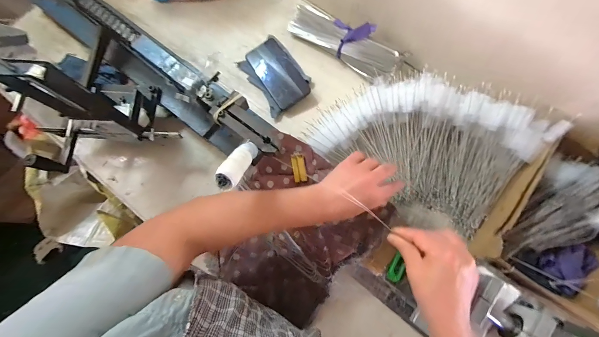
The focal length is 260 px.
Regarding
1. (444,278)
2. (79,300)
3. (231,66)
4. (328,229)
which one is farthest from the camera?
(231,66)

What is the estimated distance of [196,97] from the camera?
1.316ft

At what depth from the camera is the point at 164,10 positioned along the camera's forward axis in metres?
0.621

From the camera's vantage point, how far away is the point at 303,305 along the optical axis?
0.459 meters

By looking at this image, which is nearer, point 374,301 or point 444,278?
point 444,278

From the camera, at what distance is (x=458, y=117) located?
1.582ft

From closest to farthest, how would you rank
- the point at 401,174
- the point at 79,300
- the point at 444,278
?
the point at 79,300
the point at 444,278
the point at 401,174

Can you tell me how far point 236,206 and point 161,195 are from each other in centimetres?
27.2

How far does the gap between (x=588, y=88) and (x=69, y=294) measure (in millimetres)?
718

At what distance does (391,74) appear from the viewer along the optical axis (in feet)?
1.727

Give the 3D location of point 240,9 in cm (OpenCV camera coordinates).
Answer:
(-14.2, -38.0, 62.5)

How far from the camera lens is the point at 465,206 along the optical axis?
49.6 centimetres

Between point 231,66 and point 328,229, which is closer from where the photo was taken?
point 328,229

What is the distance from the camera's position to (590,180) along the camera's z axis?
437 millimetres

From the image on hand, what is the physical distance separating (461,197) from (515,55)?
0.255m

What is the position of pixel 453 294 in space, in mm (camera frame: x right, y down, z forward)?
(163, 133, 276)

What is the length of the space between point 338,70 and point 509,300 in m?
0.502

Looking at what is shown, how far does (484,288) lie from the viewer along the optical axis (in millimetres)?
317

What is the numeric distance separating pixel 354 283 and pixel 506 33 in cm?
48.5

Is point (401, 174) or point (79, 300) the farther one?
point (401, 174)

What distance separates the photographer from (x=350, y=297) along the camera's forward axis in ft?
1.543

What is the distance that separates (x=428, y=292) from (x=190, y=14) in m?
0.721

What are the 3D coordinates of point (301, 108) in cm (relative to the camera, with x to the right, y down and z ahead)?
(0.4, -13.0, 56.5)
